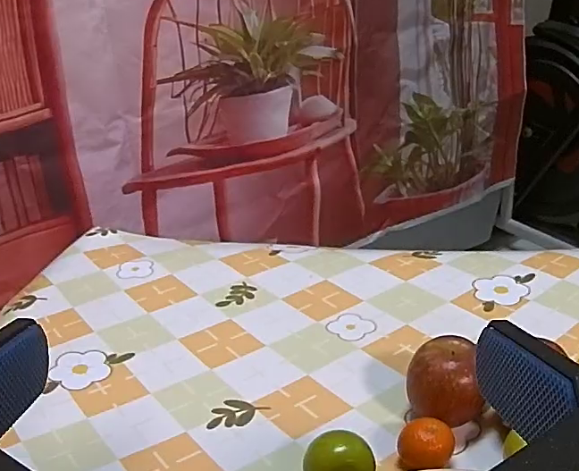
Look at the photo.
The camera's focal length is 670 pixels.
Prompt: What's the straight distance from the surface at <204, 63> over to the surface at <170, 67>?
Response: 6 centimetres

Prompt: Which sits in front relative to the camera, the surface at <376, 458> or the surface at <204, 63>?
Response: the surface at <376, 458>

Prompt: Compared with the surface at <468, 350>, is the surface at <549, 212> farther from the camera? Return a boolean.
Response: true

Prompt: What depth would a depth sensor at the camera report for the surface at <204, 206>?
Response: 108 centimetres

Prompt: depth from camera for the surface at <170, 67>
Response: 95 centimetres

